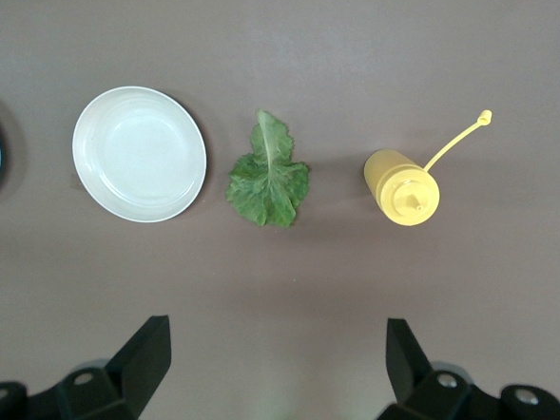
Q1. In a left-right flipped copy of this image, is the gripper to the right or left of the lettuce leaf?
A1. Left

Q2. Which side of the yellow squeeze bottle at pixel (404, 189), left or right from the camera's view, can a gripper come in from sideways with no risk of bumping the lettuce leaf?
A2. Right

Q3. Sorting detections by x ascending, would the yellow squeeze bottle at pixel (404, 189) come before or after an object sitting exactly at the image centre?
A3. After

